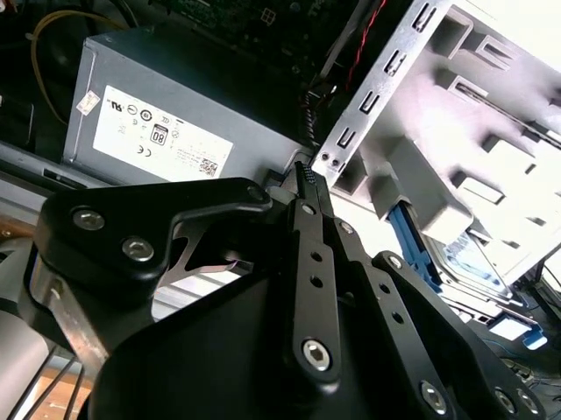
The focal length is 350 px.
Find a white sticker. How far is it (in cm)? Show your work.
Position in the image: (137, 133)
Edges: (100, 116), (220, 171)
Span in the image = sqrt((220 - 100)^2 + (171 - 116)^2) = 132 px
Real span: about 7.6 cm
Depth = focal length * real span / span in the image = 350 * 7.6 / 132 = 20.2 cm
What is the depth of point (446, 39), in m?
0.28
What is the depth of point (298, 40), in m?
0.30
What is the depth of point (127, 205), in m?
0.08
